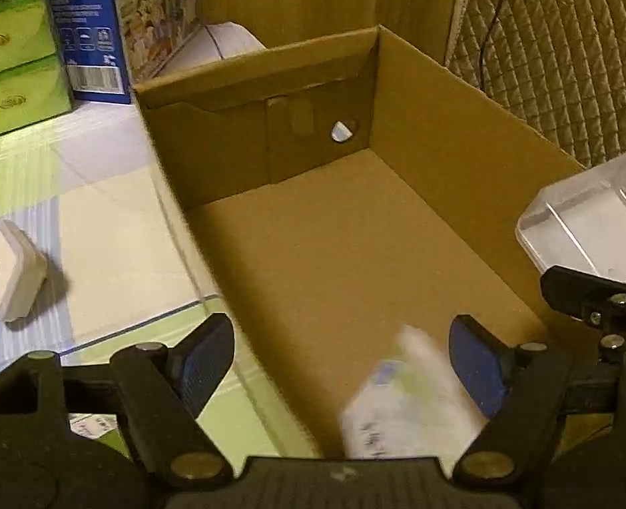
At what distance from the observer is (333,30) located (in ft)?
2.55

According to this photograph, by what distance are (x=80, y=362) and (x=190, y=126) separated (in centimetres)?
19.0

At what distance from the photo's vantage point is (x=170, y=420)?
0.08m

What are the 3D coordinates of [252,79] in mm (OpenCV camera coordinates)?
(-46, -129, 353)

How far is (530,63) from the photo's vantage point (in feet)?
2.27

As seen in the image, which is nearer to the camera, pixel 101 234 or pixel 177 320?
pixel 177 320

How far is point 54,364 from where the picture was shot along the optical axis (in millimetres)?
90

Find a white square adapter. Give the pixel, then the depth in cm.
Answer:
[10,272], 31.2 cm

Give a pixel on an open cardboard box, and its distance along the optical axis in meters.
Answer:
(486, 126), 0.316 meters

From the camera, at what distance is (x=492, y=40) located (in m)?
0.74

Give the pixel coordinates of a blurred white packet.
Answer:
(407, 398)

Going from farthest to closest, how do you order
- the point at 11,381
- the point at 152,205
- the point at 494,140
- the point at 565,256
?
the point at 152,205, the point at 494,140, the point at 565,256, the point at 11,381

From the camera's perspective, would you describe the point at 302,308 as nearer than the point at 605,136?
Yes

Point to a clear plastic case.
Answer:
(607, 225)

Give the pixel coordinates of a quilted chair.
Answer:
[573, 44]

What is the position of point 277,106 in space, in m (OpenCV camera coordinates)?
(-0.029, -0.116, 0.380)

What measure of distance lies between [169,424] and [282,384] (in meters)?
0.25

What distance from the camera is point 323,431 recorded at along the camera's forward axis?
0.29 metres

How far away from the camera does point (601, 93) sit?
0.60 meters

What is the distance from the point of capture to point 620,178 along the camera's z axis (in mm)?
198

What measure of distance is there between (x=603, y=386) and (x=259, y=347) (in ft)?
0.87

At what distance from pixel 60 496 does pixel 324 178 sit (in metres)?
0.41
